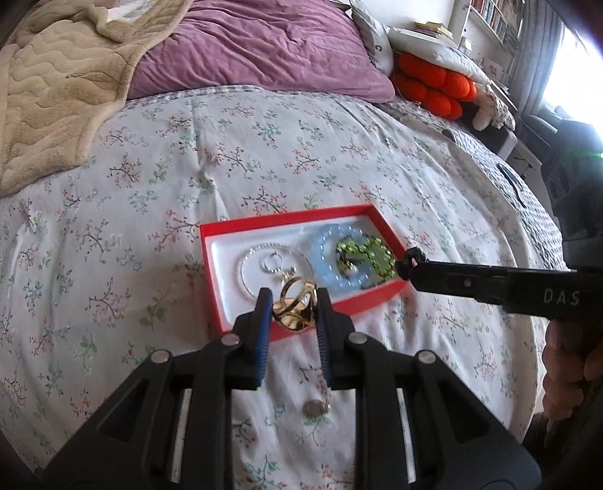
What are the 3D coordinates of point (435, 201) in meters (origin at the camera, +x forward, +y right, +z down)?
(0.358, 0.259, -0.065)

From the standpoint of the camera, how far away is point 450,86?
1.917ft

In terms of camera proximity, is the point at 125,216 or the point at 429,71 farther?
the point at 429,71

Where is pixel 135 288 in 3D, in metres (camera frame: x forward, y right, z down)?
(0.179, -0.147, 0.048)

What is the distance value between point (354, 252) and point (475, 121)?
1020 mm

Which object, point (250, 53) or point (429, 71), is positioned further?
point (429, 71)

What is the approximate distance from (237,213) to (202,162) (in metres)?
0.104

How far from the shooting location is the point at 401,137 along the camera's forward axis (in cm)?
43.6

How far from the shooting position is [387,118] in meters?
0.477

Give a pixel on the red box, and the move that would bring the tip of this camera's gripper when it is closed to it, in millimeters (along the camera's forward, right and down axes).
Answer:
(211, 271), offset (35, -60, -9)

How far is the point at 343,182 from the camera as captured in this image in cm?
32.5

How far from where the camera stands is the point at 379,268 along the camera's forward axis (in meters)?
0.202

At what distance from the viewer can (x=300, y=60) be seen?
0.491 meters

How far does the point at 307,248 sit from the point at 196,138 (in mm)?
236

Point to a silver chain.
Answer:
(248, 264)

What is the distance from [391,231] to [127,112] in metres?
0.481

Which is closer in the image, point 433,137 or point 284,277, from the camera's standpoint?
point 284,277

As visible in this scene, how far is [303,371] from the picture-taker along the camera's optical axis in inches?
6.73

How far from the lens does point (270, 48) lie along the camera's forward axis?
17.71 inches
